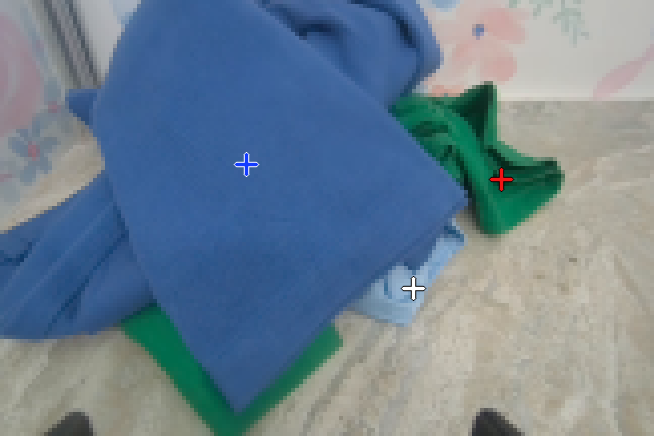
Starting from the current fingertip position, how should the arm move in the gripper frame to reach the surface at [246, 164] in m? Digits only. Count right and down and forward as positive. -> -0.016, -0.017, 0.123
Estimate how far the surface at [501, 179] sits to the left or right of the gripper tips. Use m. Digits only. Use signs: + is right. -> 0.162
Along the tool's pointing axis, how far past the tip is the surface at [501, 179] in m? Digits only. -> 0.196
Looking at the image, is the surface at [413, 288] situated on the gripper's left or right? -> right
